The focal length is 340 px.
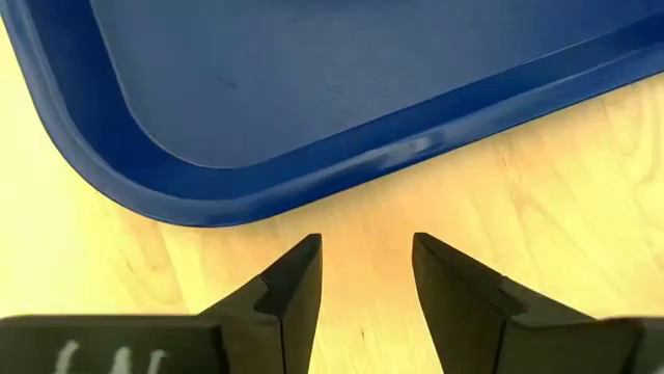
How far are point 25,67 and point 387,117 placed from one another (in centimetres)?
13.6

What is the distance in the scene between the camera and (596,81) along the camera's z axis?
0.113 m

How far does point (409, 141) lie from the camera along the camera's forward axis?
4.52 inches

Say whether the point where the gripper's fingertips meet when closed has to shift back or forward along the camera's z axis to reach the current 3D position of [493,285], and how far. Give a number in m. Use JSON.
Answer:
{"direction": "back", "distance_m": 0.041}

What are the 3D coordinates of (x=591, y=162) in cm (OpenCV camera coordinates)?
(10.4, -1.0, 13.5)

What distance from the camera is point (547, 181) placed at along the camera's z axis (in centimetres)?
13.6

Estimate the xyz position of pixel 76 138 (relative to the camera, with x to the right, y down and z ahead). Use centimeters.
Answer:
(-9.6, -1.8, 12.3)

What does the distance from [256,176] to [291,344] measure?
0.081 meters

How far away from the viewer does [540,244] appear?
0.454 ft

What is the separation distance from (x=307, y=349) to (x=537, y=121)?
0.125 metres

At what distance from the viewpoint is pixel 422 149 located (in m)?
0.114

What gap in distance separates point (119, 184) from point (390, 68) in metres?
0.116

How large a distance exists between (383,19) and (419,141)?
62 mm

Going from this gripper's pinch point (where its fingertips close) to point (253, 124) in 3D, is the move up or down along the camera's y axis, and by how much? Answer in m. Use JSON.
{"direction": "up", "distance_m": 0.046}

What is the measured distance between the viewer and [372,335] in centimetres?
14.3

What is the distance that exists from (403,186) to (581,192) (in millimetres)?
72

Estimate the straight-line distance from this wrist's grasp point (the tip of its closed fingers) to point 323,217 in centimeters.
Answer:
3.7

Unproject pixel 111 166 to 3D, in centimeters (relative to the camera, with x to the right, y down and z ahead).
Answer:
(-8.4, -0.8, 12.6)

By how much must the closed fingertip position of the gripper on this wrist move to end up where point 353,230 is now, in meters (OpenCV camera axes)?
(-0.002, -0.001, 0.033)

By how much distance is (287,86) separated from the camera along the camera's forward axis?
143mm

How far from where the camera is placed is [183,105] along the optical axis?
14.5 centimetres

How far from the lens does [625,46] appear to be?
120mm
